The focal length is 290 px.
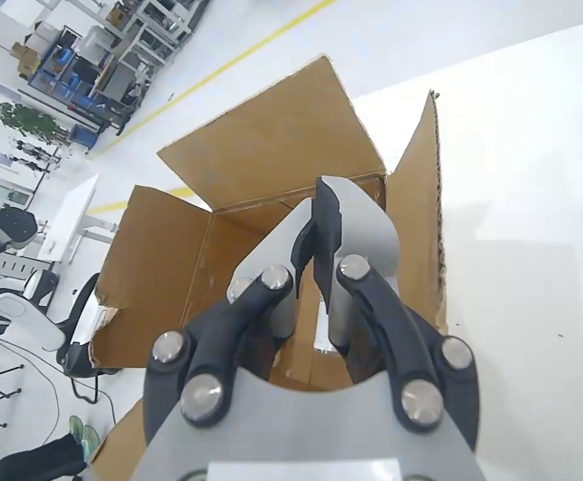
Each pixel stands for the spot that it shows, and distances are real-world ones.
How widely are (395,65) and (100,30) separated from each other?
571.9 centimetres

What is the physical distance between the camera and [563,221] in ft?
0.92

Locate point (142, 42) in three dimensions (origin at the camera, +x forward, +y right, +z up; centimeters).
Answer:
(447.1, -246.8, 318.9)

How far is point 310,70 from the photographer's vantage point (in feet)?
0.73

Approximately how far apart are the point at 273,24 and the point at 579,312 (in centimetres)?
298.8

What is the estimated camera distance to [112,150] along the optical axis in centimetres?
478.5

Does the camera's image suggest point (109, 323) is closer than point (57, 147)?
Yes

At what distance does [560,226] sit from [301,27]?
2.43 m

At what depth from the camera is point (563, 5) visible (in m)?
0.82

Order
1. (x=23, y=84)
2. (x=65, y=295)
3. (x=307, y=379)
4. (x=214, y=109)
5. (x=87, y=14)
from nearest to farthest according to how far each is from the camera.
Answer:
1. (x=307, y=379)
2. (x=214, y=109)
3. (x=65, y=295)
4. (x=87, y=14)
5. (x=23, y=84)

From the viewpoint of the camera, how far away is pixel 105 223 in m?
2.07

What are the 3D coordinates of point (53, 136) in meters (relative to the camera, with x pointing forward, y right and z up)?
(5.845, -4.803, 2.052)

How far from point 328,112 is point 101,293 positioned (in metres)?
0.34

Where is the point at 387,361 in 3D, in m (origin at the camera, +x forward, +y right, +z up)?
(0.067, 0.021, -0.027)

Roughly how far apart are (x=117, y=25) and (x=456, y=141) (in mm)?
6354

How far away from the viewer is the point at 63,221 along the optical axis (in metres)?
2.10

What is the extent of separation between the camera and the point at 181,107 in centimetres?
328.3

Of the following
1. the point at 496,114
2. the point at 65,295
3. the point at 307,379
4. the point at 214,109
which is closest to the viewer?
the point at 496,114

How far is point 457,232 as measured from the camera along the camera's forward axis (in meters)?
0.36

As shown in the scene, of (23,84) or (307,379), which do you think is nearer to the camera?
(307,379)

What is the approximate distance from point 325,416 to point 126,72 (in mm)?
6465

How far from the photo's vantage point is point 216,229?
0.48 metres

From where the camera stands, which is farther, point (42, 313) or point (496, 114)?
point (42, 313)
